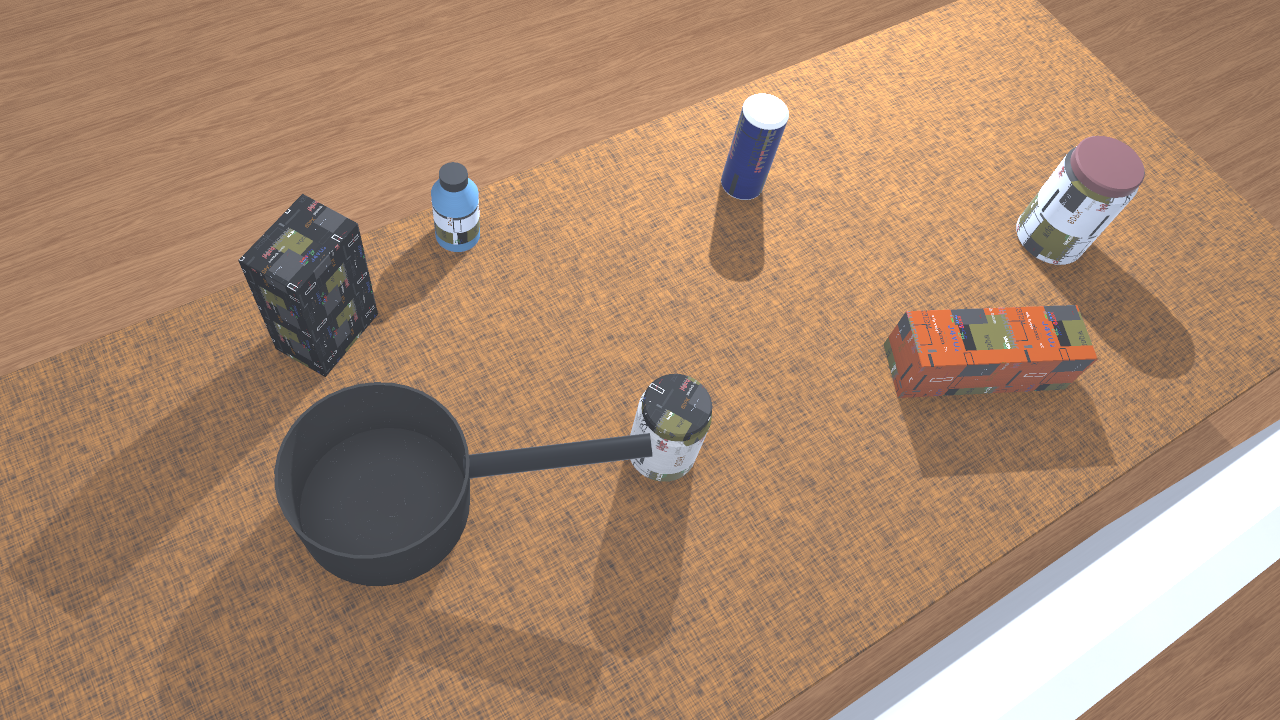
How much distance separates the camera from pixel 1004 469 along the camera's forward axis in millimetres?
1051

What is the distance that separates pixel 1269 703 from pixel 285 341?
1733 millimetres

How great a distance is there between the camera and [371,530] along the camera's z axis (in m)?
0.931

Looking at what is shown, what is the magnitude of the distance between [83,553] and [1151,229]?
127.1 cm

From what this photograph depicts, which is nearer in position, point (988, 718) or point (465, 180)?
point (988, 718)

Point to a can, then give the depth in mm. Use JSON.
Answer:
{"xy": [754, 145], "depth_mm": 1098}

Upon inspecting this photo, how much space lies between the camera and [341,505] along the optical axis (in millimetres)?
939

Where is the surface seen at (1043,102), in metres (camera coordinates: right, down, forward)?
(0.556, -0.355, 1.334)

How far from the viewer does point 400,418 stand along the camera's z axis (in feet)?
3.166

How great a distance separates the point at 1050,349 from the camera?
1044mm

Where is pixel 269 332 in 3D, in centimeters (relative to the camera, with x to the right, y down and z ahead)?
(-37.7, -2.8, 98.3)

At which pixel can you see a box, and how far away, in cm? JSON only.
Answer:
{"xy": [311, 284], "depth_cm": 88.3}

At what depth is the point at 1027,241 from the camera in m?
1.189

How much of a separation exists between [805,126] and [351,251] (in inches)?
24.70

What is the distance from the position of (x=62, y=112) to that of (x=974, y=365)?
1.882 m

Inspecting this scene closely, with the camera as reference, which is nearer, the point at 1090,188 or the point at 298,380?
the point at 298,380

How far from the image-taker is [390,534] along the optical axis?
93.1 centimetres

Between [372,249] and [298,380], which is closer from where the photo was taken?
[298,380]

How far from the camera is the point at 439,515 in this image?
37.26 inches
